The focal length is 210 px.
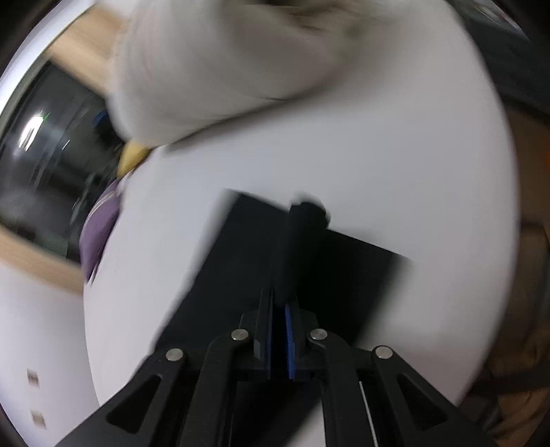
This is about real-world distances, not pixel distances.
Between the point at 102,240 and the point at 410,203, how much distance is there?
94.5 cm

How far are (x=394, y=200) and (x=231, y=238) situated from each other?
0.494 ft

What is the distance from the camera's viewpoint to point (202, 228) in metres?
0.26

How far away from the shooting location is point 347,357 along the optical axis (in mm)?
60

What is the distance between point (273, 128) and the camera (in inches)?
10.42

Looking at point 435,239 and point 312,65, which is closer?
point 435,239

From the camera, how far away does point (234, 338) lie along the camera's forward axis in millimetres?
73

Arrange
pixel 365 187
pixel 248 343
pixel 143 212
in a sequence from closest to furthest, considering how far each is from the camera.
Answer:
pixel 248 343 → pixel 365 187 → pixel 143 212

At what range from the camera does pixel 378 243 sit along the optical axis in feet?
0.46

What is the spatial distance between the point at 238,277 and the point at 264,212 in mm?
65

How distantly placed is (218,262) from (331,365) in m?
0.16

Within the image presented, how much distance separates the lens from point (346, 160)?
18.0cm

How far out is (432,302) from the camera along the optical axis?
0.10m

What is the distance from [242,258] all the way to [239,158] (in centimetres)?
15.0

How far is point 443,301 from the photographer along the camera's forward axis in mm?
99

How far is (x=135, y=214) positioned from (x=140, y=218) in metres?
0.07

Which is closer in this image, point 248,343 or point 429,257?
point 248,343

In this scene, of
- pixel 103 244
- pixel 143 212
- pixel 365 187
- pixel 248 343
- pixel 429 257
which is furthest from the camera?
pixel 103 244

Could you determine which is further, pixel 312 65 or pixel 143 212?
pixel 143 212

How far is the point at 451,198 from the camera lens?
12.0 centimetres

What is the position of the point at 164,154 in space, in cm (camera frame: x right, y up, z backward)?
(-32.0, 20.4, -54.4)

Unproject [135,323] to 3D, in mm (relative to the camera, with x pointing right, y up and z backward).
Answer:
(-238, -165, -277)

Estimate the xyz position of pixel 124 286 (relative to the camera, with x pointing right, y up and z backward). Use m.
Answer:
(-0.321, -0.130, -0.360)
